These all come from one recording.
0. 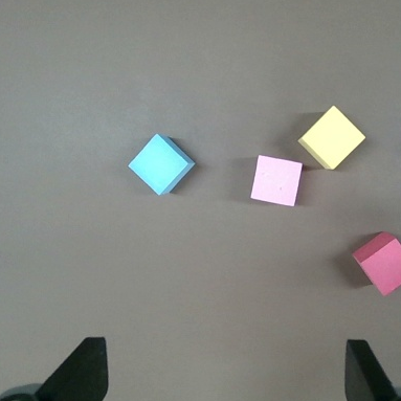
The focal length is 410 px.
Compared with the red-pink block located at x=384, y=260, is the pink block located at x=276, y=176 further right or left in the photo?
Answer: left
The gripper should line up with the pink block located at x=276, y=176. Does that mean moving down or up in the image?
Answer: up
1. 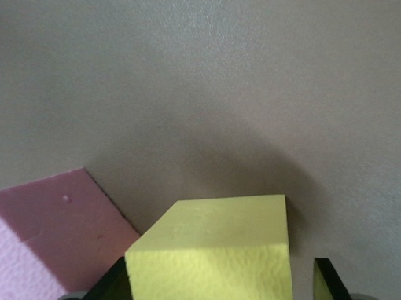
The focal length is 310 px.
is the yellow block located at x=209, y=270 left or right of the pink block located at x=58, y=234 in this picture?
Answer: right
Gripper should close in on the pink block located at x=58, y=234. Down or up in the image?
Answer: up
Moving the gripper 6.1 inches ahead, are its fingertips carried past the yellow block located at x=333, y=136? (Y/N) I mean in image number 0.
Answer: N
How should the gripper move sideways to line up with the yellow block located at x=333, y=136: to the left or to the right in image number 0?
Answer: right
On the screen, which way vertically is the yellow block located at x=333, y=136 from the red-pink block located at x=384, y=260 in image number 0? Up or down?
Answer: up
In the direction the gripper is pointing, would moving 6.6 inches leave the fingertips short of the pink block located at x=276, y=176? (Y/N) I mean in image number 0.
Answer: Y
